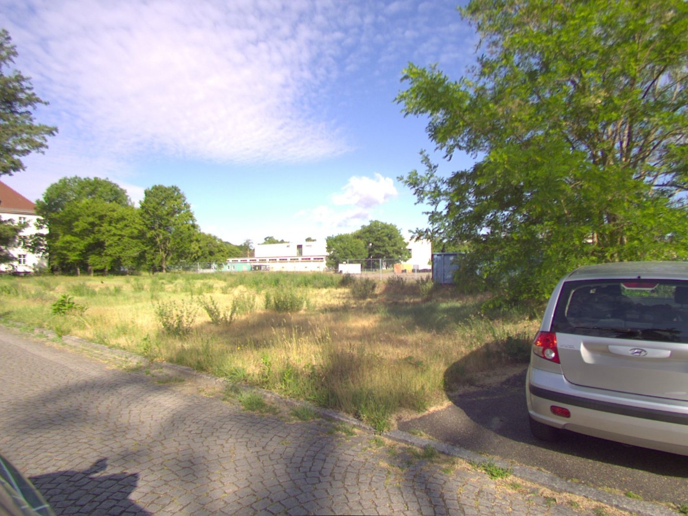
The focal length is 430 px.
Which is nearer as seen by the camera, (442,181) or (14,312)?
(442,181)

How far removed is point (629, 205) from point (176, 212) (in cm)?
5573

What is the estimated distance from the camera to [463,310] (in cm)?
1058

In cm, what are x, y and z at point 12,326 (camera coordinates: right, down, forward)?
(-913, 183, 1187)

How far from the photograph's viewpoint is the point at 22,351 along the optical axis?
8052 mm

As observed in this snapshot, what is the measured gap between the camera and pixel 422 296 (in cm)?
1647

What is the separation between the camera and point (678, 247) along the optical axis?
6.15 meters

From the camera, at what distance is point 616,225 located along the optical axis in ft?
26.1

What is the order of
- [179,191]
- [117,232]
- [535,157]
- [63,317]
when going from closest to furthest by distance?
[535,157], [63,317], [179,191], [117,232]

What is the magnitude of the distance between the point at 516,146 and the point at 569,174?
1.19 m

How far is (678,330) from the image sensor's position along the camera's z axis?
301cm

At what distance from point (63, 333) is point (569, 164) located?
35.3ft

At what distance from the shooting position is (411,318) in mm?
10535

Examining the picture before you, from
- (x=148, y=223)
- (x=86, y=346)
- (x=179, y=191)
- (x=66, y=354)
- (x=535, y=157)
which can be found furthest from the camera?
(x=179, y=191)

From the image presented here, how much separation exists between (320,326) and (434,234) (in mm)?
3281

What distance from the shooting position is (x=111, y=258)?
68.5 metres

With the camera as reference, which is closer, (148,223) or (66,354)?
(66,354)

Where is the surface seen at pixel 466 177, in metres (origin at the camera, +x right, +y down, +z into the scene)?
(3.38, -2.15, 11.79)

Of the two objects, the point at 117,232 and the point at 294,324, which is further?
the point at 117,232

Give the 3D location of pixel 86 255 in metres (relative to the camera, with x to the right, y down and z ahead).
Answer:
(-37.12, -0.37, 62.10)

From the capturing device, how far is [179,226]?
5094cm

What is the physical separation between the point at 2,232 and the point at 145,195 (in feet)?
49.4

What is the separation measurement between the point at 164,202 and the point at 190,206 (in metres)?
3.22
